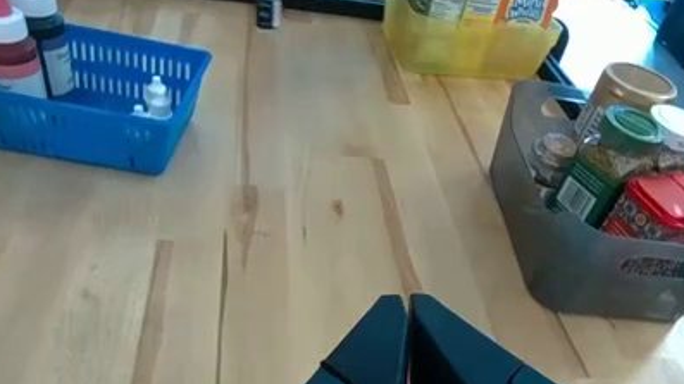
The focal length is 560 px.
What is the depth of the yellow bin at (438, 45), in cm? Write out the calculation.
Actual size ≈ 18.8 cm
Edges: (384, 16), (539, 62)
Size in the image = sqrt((539 - 384)^2 + (62 - 16)^2) = 162 px
Depth = focal length * actual size / size in the image = 560 * 18.8 / 162 = 65.0 cm
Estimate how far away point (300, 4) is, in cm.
69.3
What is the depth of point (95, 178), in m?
0.406
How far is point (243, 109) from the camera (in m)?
0.508
